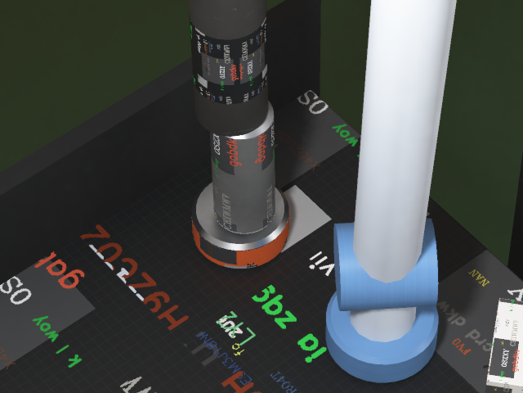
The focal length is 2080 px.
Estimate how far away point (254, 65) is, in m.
1.624
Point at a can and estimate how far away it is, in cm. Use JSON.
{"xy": [244, 178], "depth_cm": 172.2}
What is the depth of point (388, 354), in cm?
170.8
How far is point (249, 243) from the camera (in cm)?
178.1
